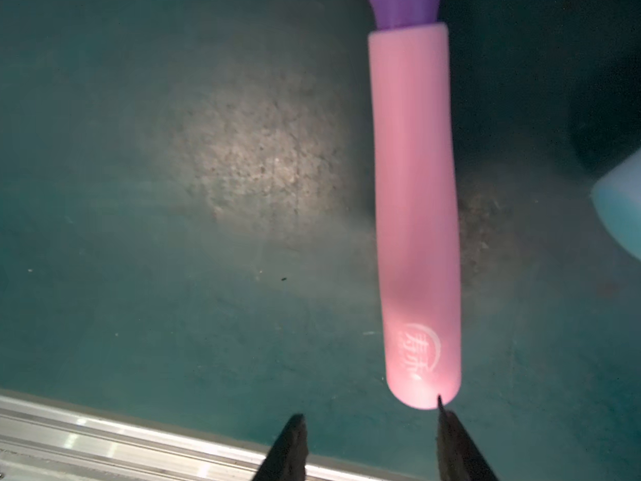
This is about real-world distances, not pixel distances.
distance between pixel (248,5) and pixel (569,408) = 17.8 centimeters.
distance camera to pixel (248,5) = 8.7 centimeters.
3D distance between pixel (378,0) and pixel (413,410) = 14.7 centimeters.
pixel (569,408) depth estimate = 13.5 centimeters.
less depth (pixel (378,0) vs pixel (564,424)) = Pixel (378,0).
